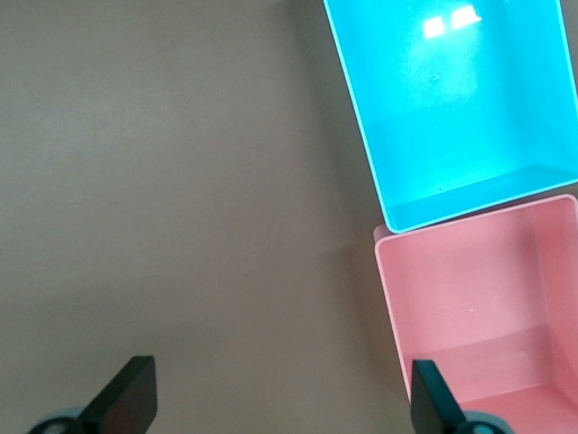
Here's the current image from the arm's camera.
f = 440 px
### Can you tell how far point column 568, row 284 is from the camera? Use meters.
approximately 0.535 m

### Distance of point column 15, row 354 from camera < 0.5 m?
nope

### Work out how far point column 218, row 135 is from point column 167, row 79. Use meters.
approximately 0.098 m

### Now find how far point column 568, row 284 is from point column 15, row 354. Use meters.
approximately 0.788 m

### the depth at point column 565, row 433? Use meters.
approximately 0.547 m

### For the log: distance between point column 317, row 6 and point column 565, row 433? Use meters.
approximately 0.640 m

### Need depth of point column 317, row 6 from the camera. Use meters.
approximately 0.549 m

